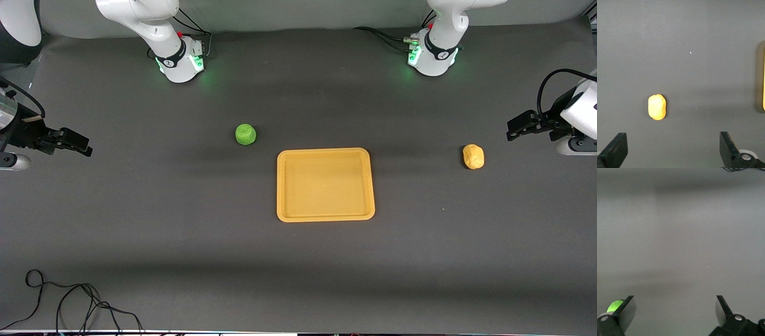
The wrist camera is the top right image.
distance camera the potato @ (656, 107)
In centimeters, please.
53.1

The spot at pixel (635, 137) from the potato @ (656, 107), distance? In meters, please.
0.175

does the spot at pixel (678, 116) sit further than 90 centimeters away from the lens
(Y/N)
N.

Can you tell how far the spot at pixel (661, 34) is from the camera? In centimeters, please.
52.9

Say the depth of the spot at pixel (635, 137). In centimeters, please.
61.0

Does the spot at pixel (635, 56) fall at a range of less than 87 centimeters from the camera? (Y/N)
Y.

